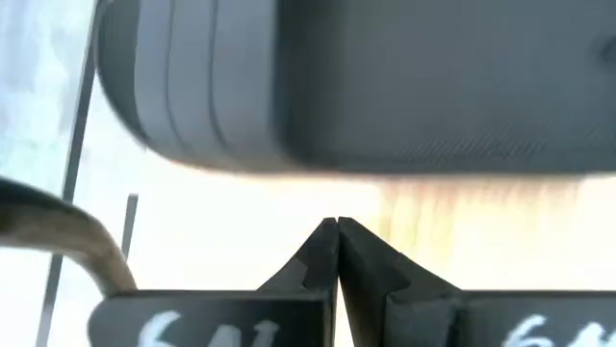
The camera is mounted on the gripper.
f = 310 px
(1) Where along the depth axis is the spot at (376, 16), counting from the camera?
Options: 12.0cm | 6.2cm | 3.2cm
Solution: 12.0cm
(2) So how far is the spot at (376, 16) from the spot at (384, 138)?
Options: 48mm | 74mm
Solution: 48mm
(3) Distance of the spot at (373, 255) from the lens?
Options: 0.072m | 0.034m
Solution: 0.072m
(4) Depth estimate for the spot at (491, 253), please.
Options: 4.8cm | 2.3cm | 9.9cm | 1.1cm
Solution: 9.9cm
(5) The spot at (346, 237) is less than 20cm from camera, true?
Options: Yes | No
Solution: Yes
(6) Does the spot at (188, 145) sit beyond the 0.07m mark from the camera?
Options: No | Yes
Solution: Yes
